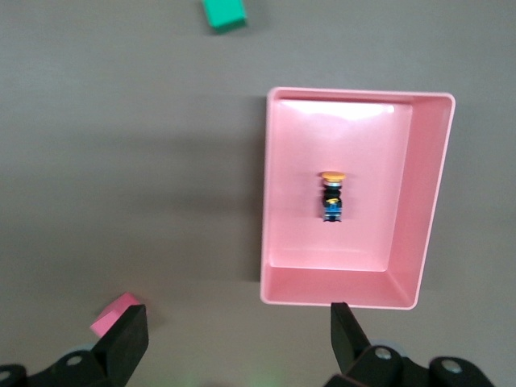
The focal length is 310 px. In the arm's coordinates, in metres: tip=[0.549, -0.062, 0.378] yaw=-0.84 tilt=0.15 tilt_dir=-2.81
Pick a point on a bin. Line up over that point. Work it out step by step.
Bin: at (347, 288)
Spot straight below the gripper: (264, 173)
Gap right in the picture ≈ 0.141 m
Gap up in the picture ≈ -0.188 m
Picture right, in the arm's axes = (cos(yaw), sin(yaw)) = (cos(-0.84), sin(-0.84)) = (0.667, -0.745)
Picture up, in the arm's axes = (-sin(yaw), cos(yaw)) = (0.745, 0.667)
Move = gap right × picture right + gap up × picture up = 0.141 × (0.667, -0.745) + (-0.188) × (0.745, 0.667) = (-0.046, -0.230) m
New position = tip + move = (0.549, -0.062) + (-0.046, -0.230) = (0.503, -0.292) m
Distance to move = √((-0.046)² + (-0.230)²) = 0.235 m
Lined up before the move (within 0.02 m)? 0.235 ≥ 0.02, so no
